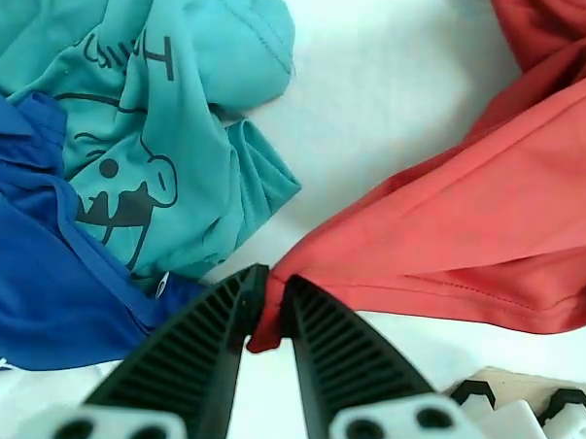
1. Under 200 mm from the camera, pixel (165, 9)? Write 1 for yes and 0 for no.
1
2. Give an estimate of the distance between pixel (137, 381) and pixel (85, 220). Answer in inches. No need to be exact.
about 7 in
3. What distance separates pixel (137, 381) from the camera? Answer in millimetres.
about 86 mm
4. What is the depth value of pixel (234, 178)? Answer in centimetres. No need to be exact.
about 22 cm
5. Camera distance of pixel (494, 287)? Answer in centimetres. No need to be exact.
about 22 cm
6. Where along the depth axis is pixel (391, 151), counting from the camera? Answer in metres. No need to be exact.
about 0.23 m
